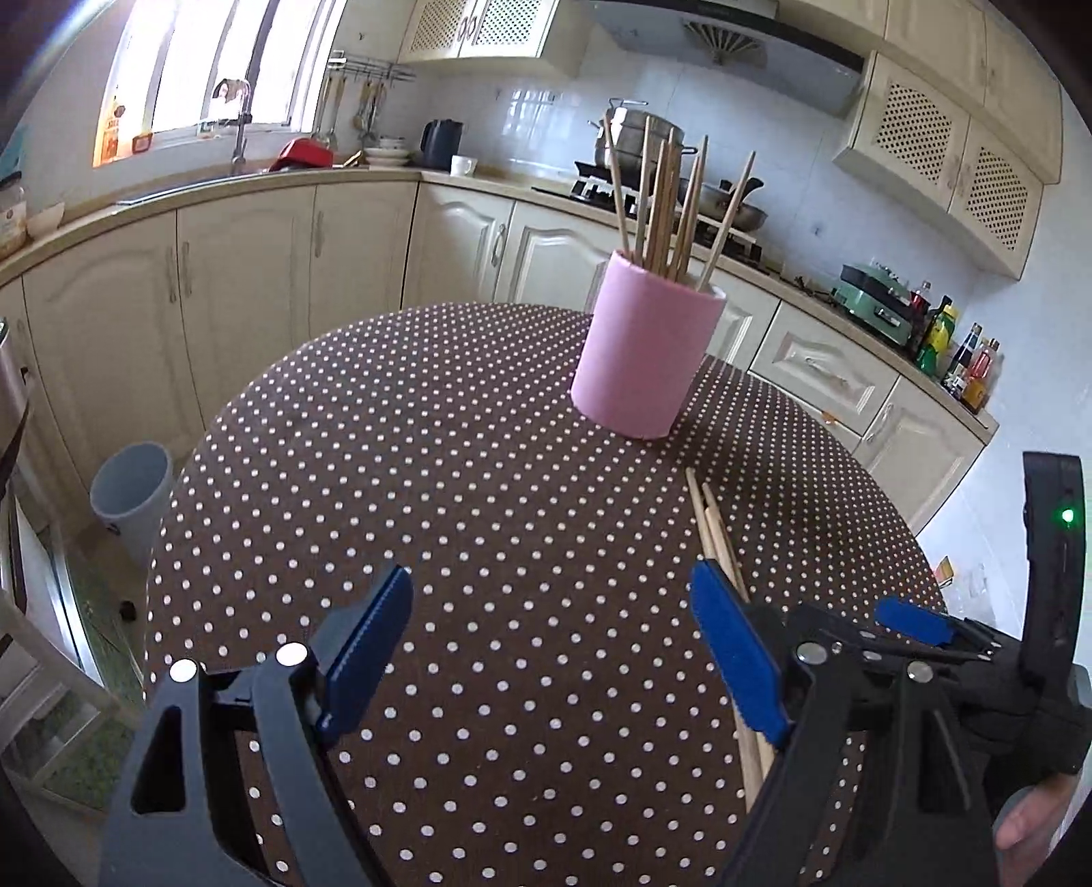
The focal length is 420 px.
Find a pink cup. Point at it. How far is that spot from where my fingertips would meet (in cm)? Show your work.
Where the fingertips would meet: pixel (549, 567), depth: about 13.1 cm
Pink cup: pixel (650, 333), depth: about 24.1 cm
Forward = object depth - fingertip depth = 24.1 - 13.1 = 11.0 cm
Right of the fingertips: about 6.0 cm
Down from the fingertips: about -10.9 cm
Straight-line distance = sqrt(forward^2 + right^2 + down^2) = sqrt(11.0^2 + 6.0^2 + (-10.9)^2) = 16.6 cm
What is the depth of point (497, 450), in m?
0.238
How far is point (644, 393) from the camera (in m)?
0.266
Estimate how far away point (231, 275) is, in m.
0.763
